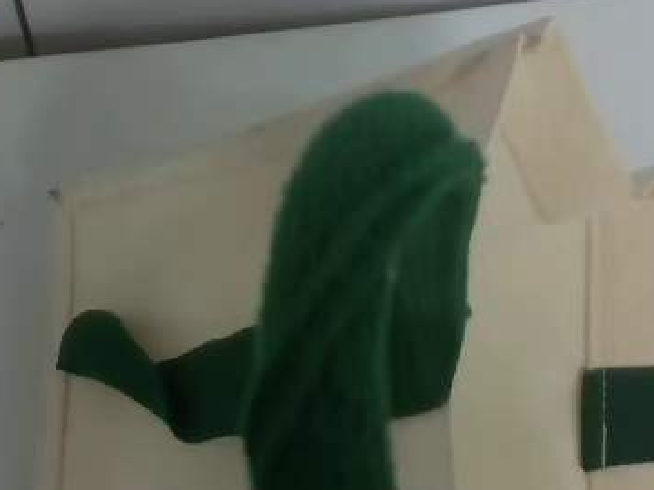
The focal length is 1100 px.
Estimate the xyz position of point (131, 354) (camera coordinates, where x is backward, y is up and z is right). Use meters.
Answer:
(-0.452, -0.045, -0.081)

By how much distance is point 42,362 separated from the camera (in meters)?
0.48

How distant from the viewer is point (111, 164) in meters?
0.51

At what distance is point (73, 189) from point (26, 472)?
5.08 inches

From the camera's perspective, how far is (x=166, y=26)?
0.57 m

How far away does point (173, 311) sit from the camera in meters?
0.47

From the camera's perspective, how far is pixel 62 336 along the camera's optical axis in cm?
47.5

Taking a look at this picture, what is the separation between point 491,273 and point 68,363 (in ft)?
0.61

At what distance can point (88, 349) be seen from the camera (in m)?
0.46

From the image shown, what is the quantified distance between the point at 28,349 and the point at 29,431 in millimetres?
36

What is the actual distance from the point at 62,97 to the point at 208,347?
6.02 inches

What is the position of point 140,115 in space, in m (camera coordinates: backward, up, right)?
(-0.522, 0.061, -0.088)

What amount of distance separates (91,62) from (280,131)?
10.5 cm

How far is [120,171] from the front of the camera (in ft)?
1.65

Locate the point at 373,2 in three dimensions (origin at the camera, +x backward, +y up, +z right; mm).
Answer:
(-574, 123, 23)

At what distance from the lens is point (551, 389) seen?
18.61 inches

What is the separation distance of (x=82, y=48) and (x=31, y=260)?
0.447 ft

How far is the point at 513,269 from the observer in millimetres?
478
